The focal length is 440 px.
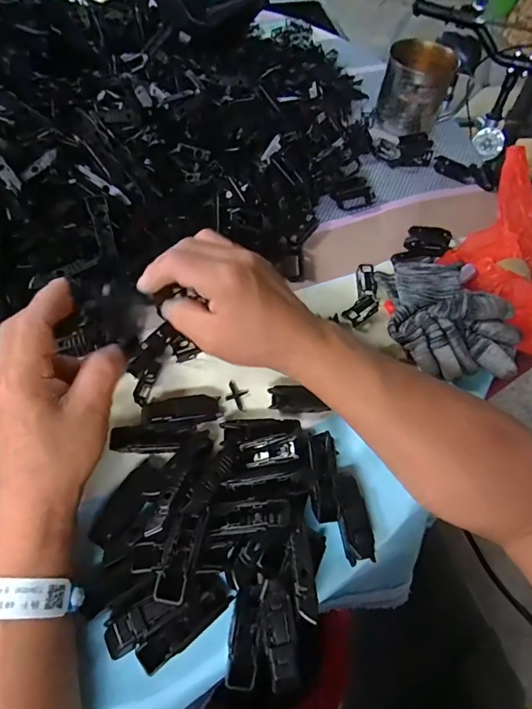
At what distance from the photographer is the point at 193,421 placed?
1.210 ft

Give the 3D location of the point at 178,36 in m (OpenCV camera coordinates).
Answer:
(-0.129, -0.471, 0.651)

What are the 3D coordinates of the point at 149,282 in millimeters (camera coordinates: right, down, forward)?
(-87, -54, 328)

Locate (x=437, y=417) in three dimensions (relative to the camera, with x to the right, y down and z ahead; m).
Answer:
(0.127, 0.047, 0.325)

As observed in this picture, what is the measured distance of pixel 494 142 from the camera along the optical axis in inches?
41.67

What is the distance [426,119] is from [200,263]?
1.602 ft

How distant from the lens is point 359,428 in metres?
0.344

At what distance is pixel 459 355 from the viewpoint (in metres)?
0.404

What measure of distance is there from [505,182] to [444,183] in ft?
0.317

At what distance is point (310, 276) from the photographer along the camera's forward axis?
18.56 inches

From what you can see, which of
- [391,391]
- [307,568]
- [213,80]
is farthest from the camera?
[213,80]

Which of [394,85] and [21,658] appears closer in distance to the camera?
[21,658]

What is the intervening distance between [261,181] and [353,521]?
1.209 feet

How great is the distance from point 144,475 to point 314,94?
1.896 ft

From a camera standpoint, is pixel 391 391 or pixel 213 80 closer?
pixel 391 391

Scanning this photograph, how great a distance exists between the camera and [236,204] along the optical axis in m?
0.470

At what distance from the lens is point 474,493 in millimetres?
318

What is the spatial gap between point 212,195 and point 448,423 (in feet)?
1.070

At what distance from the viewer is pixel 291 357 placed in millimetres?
323

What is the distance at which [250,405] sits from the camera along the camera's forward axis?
38.5 cm

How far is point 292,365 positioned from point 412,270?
0.648 feet

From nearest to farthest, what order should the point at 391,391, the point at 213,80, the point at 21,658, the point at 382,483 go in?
the point at 21,658
the point at 391,391
the point at 382,483
the point at 213,80

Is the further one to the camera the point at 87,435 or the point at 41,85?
the point at 41,85
